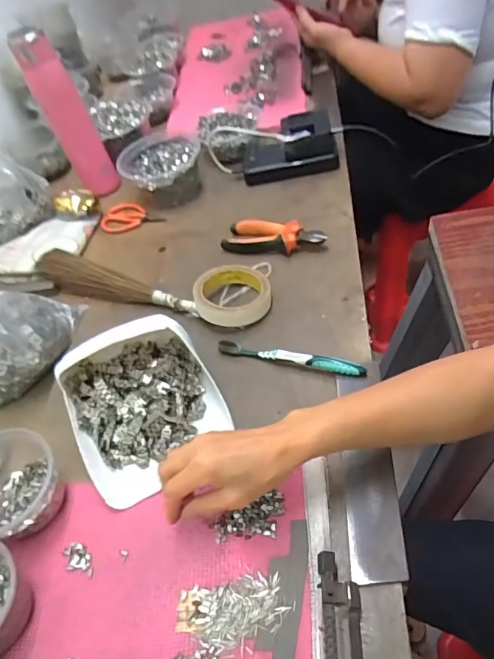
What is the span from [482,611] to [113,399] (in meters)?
0.494

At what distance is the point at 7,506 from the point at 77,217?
0.509m

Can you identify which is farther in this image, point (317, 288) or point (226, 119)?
point (226, 119)

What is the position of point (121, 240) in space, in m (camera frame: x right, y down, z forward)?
(-0.191, -0.122, 0.811)

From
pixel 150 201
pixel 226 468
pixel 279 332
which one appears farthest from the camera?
pixel 150 201

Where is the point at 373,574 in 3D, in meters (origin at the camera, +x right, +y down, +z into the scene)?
(0.108, 0.209, 0.343)

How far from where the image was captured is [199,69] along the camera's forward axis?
3.836 ft

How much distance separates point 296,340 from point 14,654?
423 mm

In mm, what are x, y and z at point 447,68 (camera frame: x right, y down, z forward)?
(363, -437, 914)

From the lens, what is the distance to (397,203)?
3.601 feet

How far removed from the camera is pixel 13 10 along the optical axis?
1.189 metres

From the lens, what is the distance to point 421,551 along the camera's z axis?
19.65 inches

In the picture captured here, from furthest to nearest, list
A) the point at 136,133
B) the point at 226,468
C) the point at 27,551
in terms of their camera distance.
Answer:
the point at 136,133
the point at 27,551
the point at 226,468

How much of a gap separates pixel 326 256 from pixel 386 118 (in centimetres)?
54.1

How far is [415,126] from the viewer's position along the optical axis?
40.88 inches

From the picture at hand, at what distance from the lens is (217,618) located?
34.6 cm

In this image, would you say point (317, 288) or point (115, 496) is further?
point (317, 288)

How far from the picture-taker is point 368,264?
136.5 cm

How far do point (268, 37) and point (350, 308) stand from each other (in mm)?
895

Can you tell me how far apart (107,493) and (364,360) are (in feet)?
1.016

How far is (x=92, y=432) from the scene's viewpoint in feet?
1.650

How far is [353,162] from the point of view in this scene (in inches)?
41.27

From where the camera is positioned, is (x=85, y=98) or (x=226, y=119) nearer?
(x=226, y=119)
